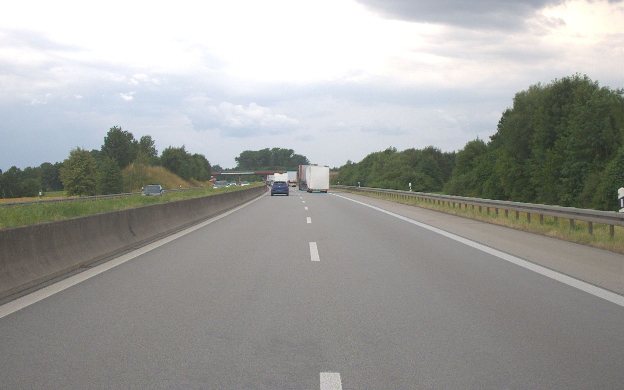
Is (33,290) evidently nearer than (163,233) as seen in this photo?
Yes

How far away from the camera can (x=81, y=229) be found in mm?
19024

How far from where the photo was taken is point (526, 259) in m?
20.9

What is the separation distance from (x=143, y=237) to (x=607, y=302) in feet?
44.4

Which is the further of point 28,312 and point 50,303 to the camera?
point 50,303

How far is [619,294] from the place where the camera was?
1473cm

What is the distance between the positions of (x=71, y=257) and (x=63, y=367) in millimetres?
9004

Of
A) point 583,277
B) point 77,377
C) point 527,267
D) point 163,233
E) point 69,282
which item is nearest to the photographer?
point 77,377

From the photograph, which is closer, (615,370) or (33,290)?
(615,370)

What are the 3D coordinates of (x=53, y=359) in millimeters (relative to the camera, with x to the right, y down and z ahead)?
(-2151, 1405, 9337)

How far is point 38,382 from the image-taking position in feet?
27.1

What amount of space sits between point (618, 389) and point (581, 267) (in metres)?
11.2

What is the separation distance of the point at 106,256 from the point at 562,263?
26.8ft

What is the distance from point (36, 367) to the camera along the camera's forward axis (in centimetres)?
901

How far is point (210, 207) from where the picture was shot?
4241 cm

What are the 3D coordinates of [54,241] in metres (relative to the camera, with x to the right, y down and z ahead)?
(-3.92, 0.77, 17.05)

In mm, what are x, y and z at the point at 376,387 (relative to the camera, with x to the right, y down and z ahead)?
(487, 1436, 8186)

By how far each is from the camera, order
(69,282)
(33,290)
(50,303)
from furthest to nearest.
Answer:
(69,282)
(33,290)
(50,303)

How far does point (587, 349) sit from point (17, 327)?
223 inches

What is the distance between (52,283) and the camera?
1593 cm

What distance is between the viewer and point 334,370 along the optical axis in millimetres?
8866

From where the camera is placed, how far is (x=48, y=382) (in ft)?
27.2

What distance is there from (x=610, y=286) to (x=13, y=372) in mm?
9706
